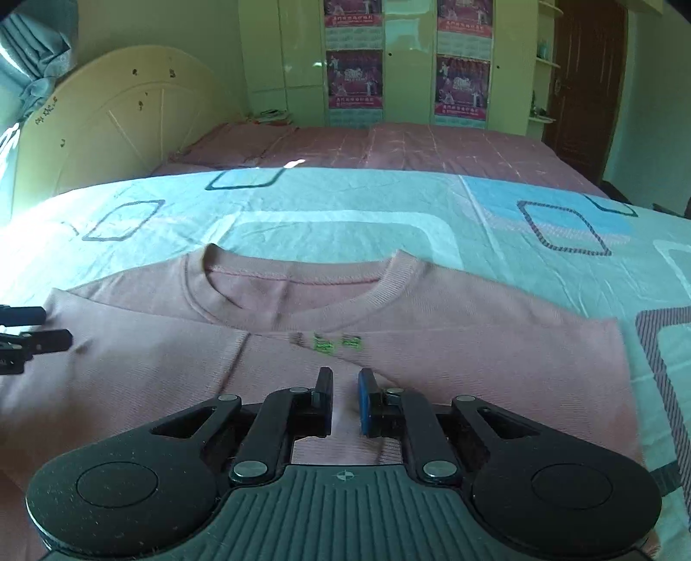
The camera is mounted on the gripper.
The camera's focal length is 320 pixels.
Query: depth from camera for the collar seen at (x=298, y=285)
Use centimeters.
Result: 25.3 cm
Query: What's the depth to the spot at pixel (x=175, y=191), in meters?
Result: 0.418 m
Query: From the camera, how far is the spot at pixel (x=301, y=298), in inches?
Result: 9.5 in
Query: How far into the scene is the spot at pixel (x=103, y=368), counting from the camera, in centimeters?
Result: 18.5 cm
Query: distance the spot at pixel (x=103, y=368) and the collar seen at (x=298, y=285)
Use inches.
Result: 6.7 in
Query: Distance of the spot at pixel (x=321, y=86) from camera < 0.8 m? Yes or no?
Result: no
